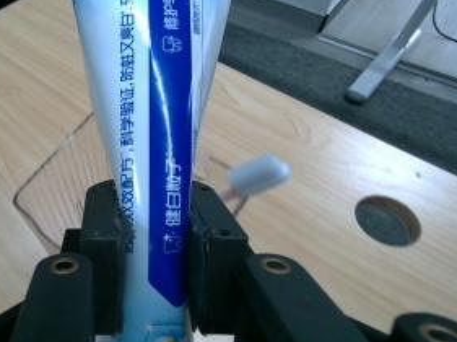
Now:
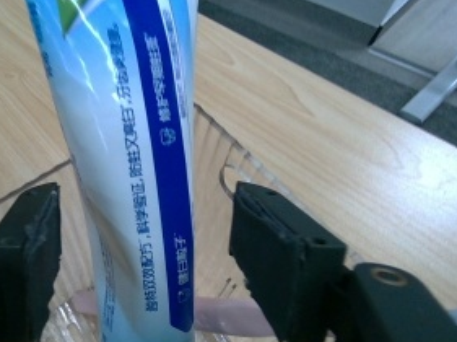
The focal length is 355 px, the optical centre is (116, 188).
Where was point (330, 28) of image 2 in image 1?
[284, 19]
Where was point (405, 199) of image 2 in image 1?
[299, 157]
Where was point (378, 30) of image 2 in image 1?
[324, 18]
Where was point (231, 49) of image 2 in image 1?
hidden
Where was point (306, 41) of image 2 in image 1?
[263, 33]
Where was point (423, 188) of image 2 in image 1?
[312, 148]
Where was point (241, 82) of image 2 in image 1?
hidden
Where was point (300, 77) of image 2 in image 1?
[229, 76]
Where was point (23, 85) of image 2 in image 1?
[21, 99]
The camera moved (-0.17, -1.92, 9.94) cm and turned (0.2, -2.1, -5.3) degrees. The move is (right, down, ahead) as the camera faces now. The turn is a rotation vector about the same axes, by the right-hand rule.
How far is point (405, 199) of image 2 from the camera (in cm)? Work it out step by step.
In image 1: (299, 157)
Lens distortion: small
Without the rotation = (299, 157) rotated by (-0.2, 2.1, 5.3) degrees = (318, 176)
Shift in x = 318 - 405 = -87 px
Pixels from centre = 318 - 116 = 202 px
Depth = (focal length * move right - pixels from centre * move ahead) / shift = (355 * (-0.17) - 202 * 9.94) / (-87) = (-60.35 - 2007.88) / (-87) = -2068.23 / (-87) = 23.8 cm
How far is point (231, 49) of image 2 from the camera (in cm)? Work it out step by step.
In image 1: hidden, so can't triangulate
Depth: about 33.3 cm
